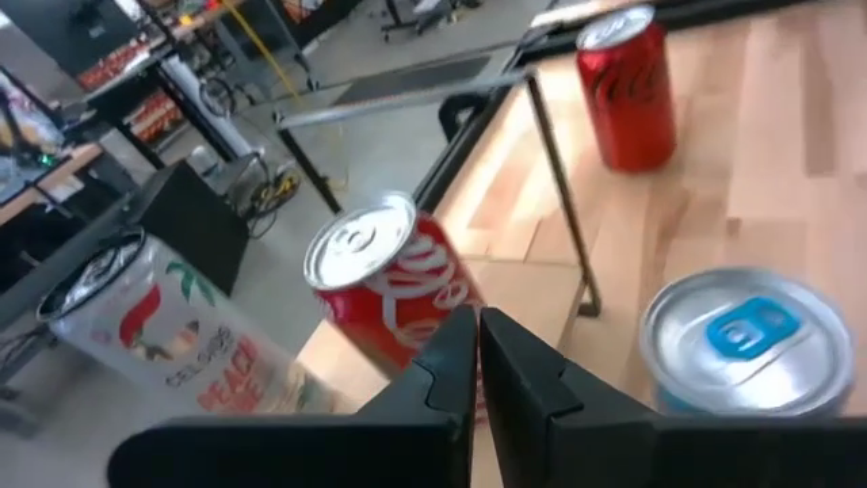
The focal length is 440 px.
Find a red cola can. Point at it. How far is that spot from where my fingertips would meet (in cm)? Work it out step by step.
Where the fingertips would meet: at (478, 324), depth ~ 11.0 cm
Red cola can: at (621, 39), depth ~ 31.4 cm
Forward = object depth - fingertip depth = 31.4 - 11.0 = 20.4 cm
Right of the fingertips ~ 12.2 cm
Down from the fingertips ~ -16.9 cm
Straight-line distance = sqrt(forward**2 + right**2 + down**2) = sqrt(20.4**2 + 12.2**2 + (-16.9)**2) = 29.2 cm
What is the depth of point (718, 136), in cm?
37.5
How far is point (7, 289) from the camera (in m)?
2.04
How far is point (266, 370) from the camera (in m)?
0.25
